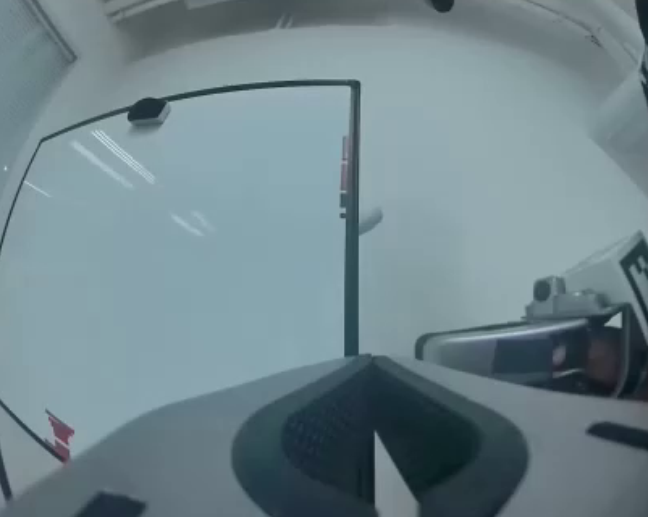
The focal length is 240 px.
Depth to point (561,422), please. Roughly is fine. Approx. 4 cm
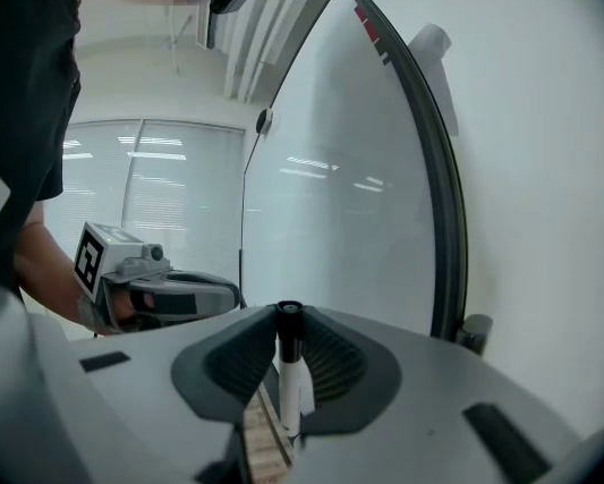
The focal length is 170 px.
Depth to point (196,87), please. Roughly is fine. Approx. 114 cm
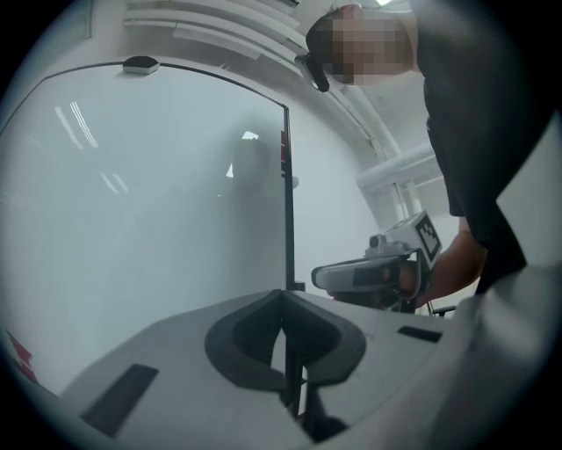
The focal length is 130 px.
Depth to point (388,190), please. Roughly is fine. Approx. 141 cm
